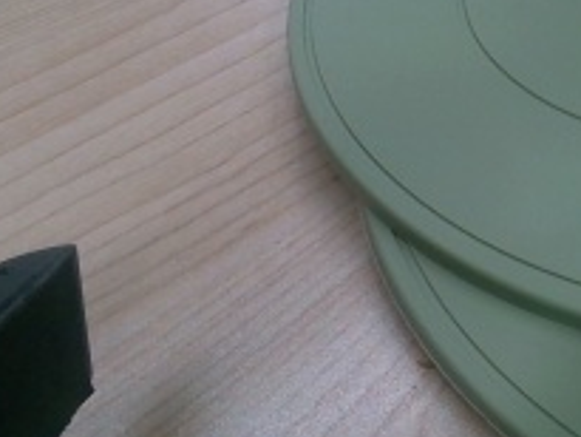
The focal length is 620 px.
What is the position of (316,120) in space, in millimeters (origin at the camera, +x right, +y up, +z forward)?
(5, 20, 128)

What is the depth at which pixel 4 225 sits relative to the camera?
0.141 metres

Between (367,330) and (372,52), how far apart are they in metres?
0.061

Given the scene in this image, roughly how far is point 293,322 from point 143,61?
8.6cm

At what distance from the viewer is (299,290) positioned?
12.5 centimetres

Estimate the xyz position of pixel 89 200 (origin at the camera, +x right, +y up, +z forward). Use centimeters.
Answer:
(-4.6, 0.4, 14.3)

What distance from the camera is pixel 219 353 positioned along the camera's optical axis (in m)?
0.119

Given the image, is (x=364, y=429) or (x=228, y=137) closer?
(x=364, y=429)

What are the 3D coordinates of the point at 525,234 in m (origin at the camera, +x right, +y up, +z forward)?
(0.040, -0.003, 0.102)

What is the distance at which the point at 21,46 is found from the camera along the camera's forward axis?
174 millimetres

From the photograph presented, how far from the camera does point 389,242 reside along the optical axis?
117 millimetres

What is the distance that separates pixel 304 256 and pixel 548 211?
0.049 m

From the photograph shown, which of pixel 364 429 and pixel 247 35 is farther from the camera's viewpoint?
pixel 247 35

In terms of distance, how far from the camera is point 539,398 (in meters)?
0.098

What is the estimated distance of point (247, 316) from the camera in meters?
0.123

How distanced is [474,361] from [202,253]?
60 mm

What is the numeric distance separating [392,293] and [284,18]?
0.088 meters

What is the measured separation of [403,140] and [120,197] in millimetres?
66

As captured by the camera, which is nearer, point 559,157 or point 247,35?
point 559,157

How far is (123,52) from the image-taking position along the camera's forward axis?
16.9 centimetres

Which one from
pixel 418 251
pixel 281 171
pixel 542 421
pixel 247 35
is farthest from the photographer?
pixel 247 35

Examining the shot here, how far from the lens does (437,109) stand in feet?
0.400

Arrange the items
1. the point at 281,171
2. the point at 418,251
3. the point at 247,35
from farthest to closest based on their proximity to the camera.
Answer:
the point at 247,35
the point at 281,171
the point at 418,251
